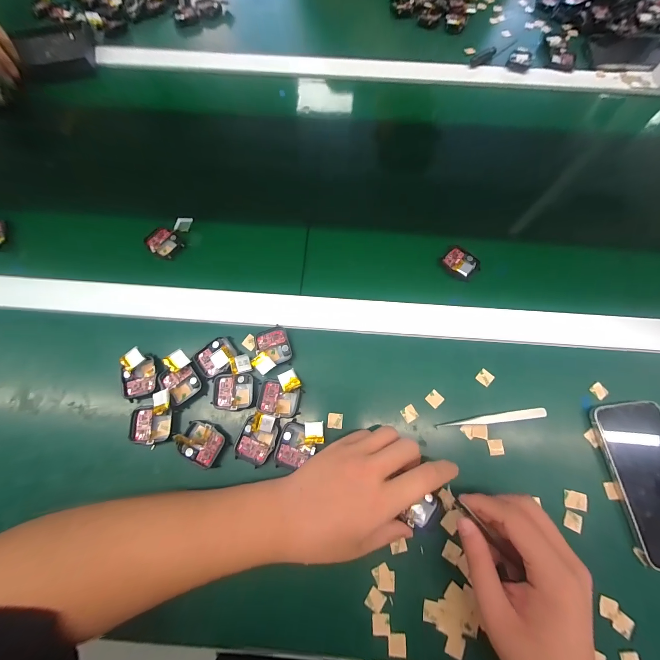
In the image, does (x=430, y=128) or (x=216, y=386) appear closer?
(x=216, y=386)

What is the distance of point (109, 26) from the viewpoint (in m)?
0.499

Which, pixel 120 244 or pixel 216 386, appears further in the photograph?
pixel 120 244

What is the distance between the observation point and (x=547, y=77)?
0.485 meters

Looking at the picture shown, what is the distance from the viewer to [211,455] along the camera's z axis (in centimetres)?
29.1

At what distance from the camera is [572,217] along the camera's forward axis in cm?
182.7

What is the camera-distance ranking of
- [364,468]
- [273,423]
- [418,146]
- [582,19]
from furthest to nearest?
[418,146], [582,19], [273,423], [364,468]

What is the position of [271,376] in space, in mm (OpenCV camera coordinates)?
(-65, 52, 321)

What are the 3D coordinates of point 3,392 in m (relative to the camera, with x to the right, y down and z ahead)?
(-0.364, 0.069, 0.320)

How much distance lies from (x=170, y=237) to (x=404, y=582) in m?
0.459

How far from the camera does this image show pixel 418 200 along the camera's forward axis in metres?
1.005

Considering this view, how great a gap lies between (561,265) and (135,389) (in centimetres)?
105.0

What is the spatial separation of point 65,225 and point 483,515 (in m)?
0.740

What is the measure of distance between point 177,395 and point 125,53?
1.953 ft

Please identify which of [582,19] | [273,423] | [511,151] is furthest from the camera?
[511,151]

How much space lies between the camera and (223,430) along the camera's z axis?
12.13 inches

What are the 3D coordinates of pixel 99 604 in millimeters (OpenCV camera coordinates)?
(-164, 195, 205)

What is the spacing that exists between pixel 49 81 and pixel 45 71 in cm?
1.6

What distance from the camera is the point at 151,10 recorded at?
52.3 centimetres

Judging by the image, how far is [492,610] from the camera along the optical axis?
21.2 cm

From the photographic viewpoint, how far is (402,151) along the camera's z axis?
3.034 feet

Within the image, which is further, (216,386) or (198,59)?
(198,59)

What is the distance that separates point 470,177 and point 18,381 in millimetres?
1094
